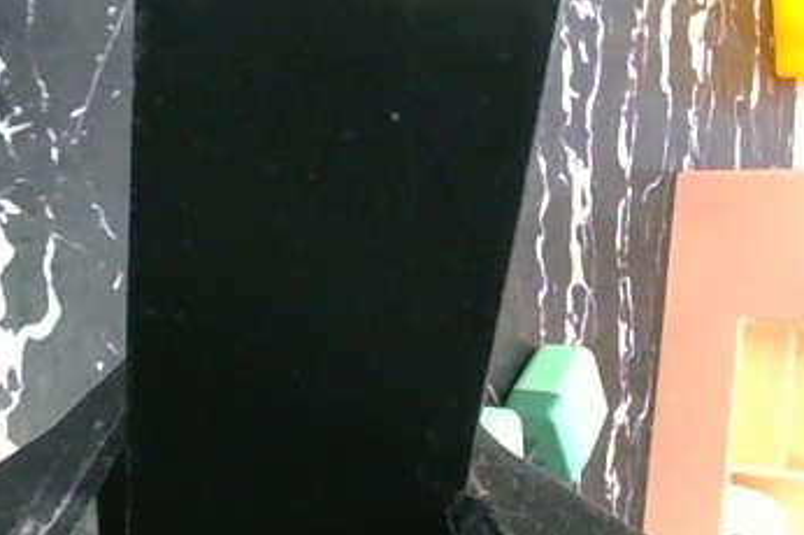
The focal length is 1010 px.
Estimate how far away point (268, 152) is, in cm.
8.2
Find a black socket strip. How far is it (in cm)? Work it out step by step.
Position in the image: (347, 147)
Edges: (131, 231), (509, 244)
Size in pixels = sqrt((509 - 131)^2 + (244 - 231)^2) = 378 px
Real size ≈ 3.2 cm
Distance from the camera = focal length * real size / size in pixels = 1010 * 3.2 / 378 = 8.6 cm
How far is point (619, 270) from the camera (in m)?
0.515
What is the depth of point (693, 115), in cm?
59.6
